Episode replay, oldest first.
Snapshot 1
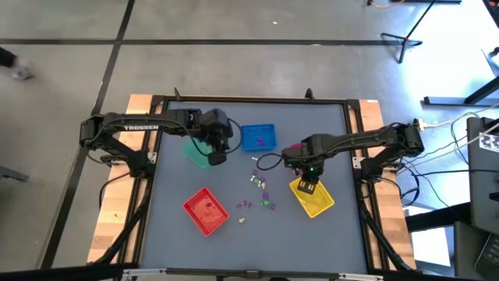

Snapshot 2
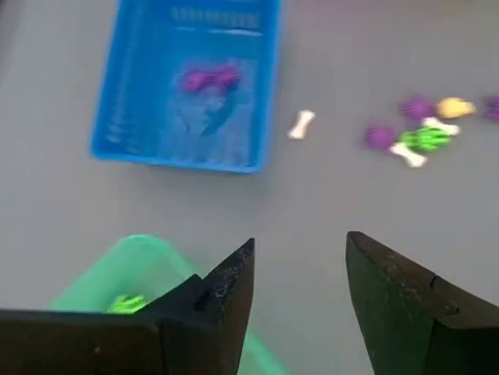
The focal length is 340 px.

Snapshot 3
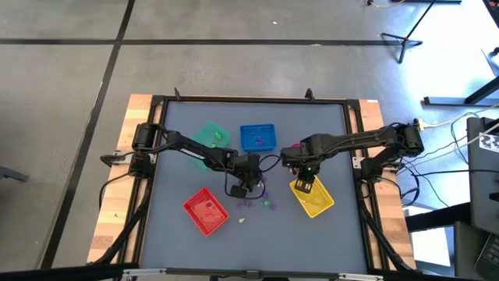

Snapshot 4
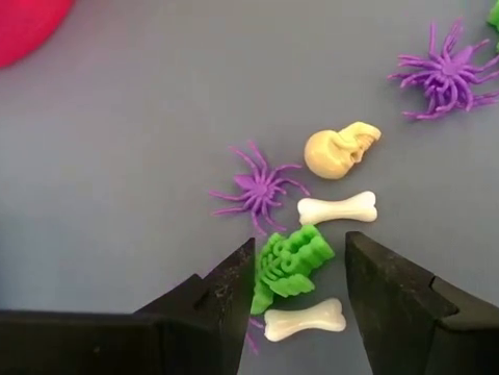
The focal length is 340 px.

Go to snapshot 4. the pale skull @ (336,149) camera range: 0.11 meters
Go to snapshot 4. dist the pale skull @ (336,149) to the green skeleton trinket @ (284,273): 0.04 meters
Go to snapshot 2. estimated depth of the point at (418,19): 0.29 meters
